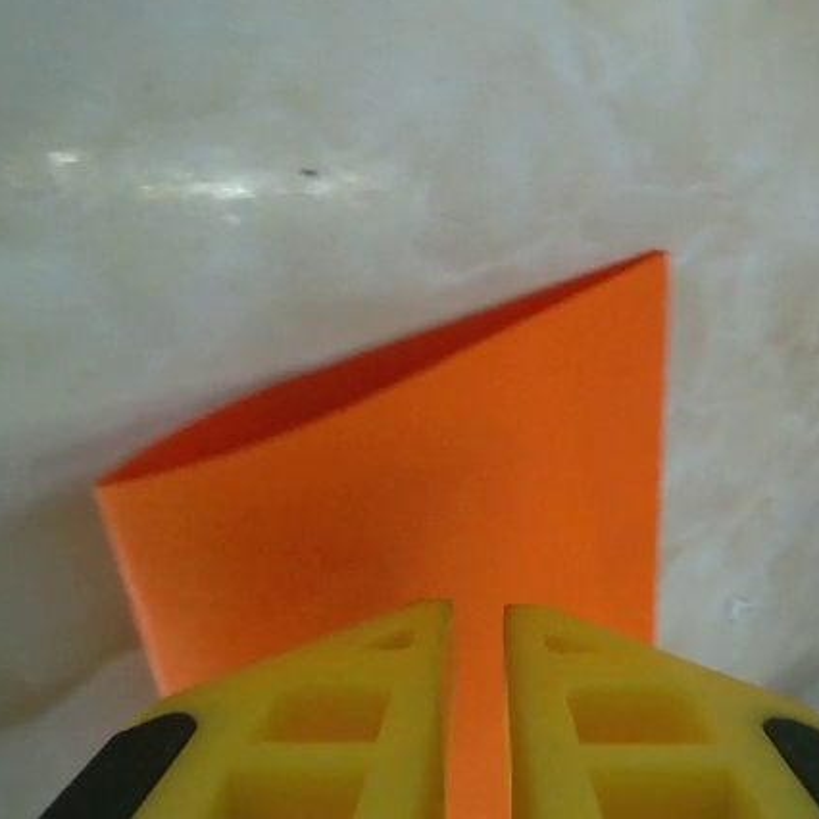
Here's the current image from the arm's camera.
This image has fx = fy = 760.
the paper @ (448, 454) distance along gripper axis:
25 millimetres
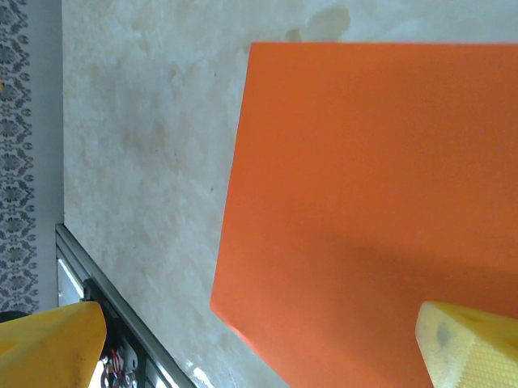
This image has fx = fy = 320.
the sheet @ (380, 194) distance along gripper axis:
62 millimetres
